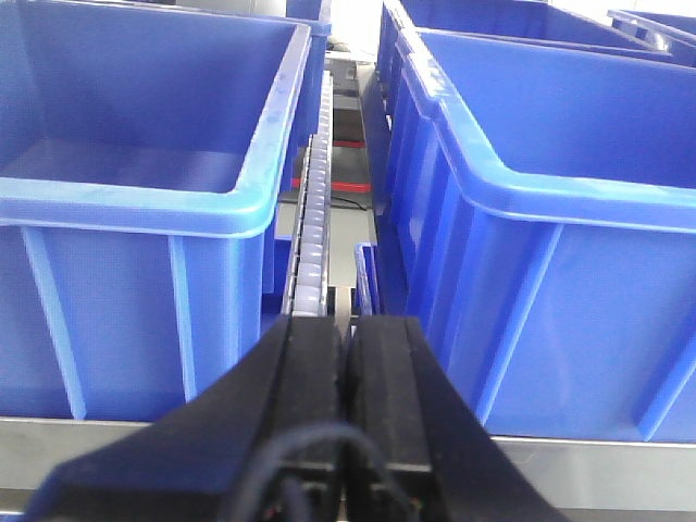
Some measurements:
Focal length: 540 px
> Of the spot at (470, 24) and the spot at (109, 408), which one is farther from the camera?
The spot at (470, 24) is deeper.
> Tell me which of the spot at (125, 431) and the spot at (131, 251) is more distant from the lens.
The spot at (125, 431), it's more distant.
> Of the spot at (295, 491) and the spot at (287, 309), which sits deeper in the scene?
The spot at (287, 309) is the farther one.
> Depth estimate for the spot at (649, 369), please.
303 millimeters, roughly.
